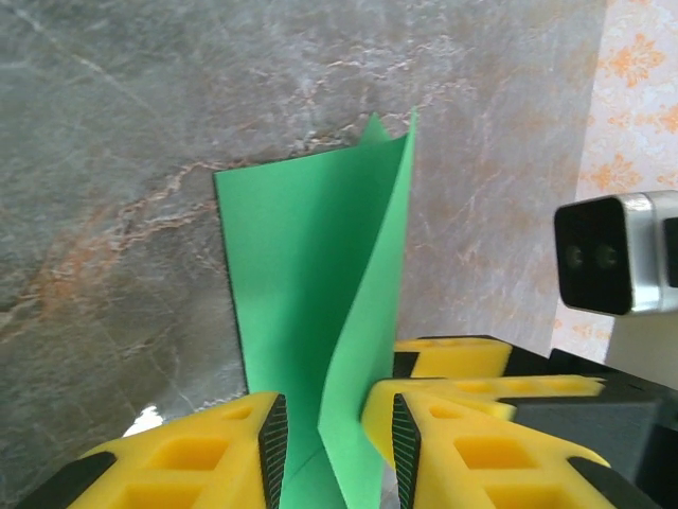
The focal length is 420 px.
Comparing the spot at (413, 224) and the grey marble-look counter located at (106, 159), the smaller distance from the camera belongs to the grey marble-look counter located at (106, 159).
The spot at (272, 476) is at a depth of 8.3cm.
Looking through the camera, the spot at (654, 309) is about 13.3cm away.
The z-distance from the camera to the spot at (79, 153) is 7.2cm.
Out of the spot at (571, 135) and the spot at (452, 102), the one further from the camera is the spot at (571, 135).
The depth of the spot at (574, 239) is 16.0cm.
The segment joining the spot at (272, 476) and the grey marble-look counter located at (106, 159) has a length of 6.9cm.
Straight-line distance, the spot at (574, 239) to the spot at (571, 135): 32.5cm.
